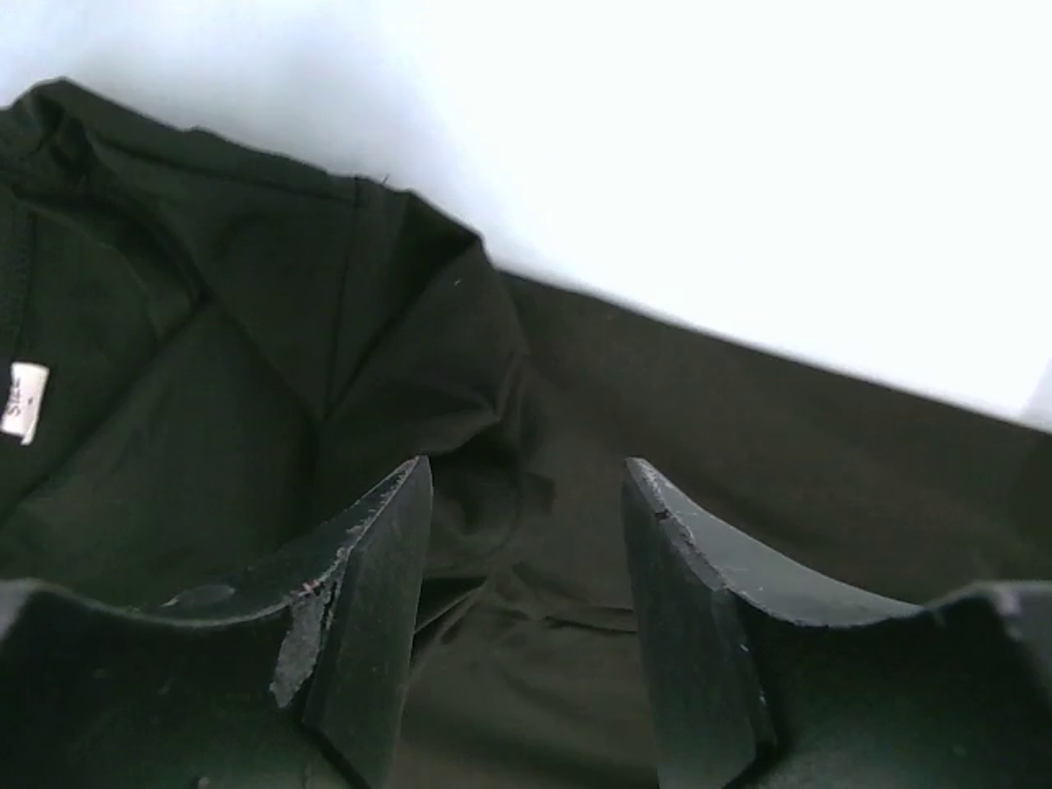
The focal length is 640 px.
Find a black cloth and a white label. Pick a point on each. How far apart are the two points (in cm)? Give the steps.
Black cloth: pixel (260, 327), depth ≈ 21.7 cm
White label: pixel (27, 377), depth ≈ 22.1 cm
Difference in the image plane ≈ 8.5 cm
Depth difference = 22.1 - 21.7 = 0.4 cm
Straight-line distance = √(difference in the image plane² + depth difference²) = √(8.5² + 0.4²) = 8.5 cm
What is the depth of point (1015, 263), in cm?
31.3
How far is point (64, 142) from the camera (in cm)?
20.4
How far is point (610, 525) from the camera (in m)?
0.28
